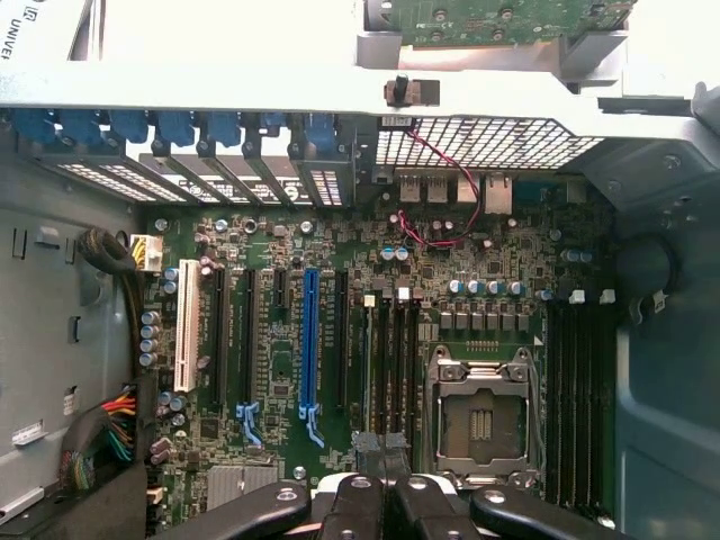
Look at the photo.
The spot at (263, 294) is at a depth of 30.5 cm.
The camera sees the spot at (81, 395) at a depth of 25.1 cm.
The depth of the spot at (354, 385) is 30.1 cm.
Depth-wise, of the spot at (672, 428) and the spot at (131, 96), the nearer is the spot at (131, 96).
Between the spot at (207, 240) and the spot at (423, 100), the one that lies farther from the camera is the spot at (207, 240).
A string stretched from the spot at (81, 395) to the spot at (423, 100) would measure 24.3 cm.
